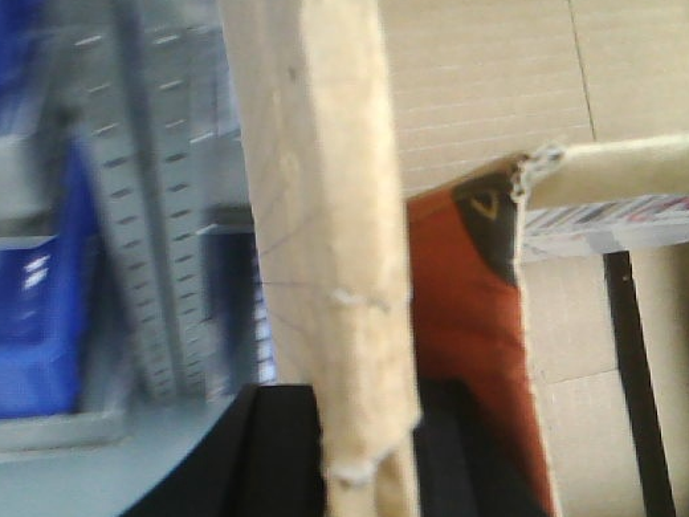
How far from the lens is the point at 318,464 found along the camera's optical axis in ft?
0.290

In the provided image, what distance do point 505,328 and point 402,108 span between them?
181 millimetres

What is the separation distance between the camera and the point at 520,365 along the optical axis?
0.104 metres

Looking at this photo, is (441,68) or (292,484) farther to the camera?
(441,68)

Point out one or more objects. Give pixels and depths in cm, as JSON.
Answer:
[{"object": "tan cardboard box", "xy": [317, 147], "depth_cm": 7.9}]

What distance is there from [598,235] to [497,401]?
0.138 metres

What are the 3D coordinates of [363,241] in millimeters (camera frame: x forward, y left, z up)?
(79, -2, 2)

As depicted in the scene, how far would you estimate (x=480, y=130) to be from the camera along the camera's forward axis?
28.0 cm

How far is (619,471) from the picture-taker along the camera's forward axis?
296 mm

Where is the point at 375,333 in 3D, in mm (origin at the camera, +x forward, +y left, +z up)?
(81, -4, -9)

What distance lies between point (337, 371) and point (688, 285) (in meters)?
0.270

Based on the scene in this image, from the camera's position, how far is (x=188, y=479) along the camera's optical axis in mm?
81

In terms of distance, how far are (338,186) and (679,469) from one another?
10.97 inches

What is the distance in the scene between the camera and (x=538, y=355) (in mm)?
288

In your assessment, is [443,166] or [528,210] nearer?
[528,210]

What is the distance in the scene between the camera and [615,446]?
0.296 meters

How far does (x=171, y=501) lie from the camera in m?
0.077

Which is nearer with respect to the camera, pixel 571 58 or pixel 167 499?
pixel 167 499
